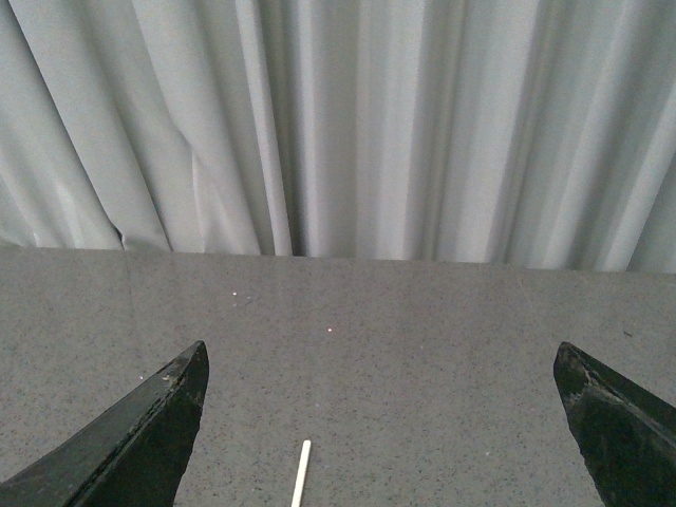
### Which is at a greater distance from the camera, pixel column 61, row 395 or the chopstick at pixel column 301, row 473?
[A] pixel column 61, row 395
[B] the chopstick at pixel column 301, row 473
[A]

### What's the 3D distance the chopstick at pixel column 301, row 473 to pixel column 79, row 77?
[A] 55.3 cm
[B] 360.4 cm
[C] 192.9 cm
[D] 103.2 cm
[A]

### Q: distance between pixel column 597, row 332 and pixel column 61, row 395?
[A] 138.7 cm
[B] 63.6 cm
[B]

### Say which is more distant from the camera: pixel column 355, row 201 or pixel column 79, row 77.
[A] pixel column 355, row 201
[B] pixel column 79, row 77
[A]

### Work out how far pixel column 574, row 124 is from the camera's viewpoint.
[A] 28.5 cm
[B] 57.5 cm
[B]

### At what distance from the camera does pixel column 504, row 49 appear?
[A] 53.0 cm
[B] 30.9 cm
[C] 90.9 cm
[D] 155.9 cm
[A]

### Can you tell if pixel column 597, row 332 is more than 100 cm away from the camera?
[A] No
[B] Yes
[A]

### So how far away from us is pixel column 445, row 378 in this picture?
[A] 31.5 cm
[B] 46.7 cm
[B]

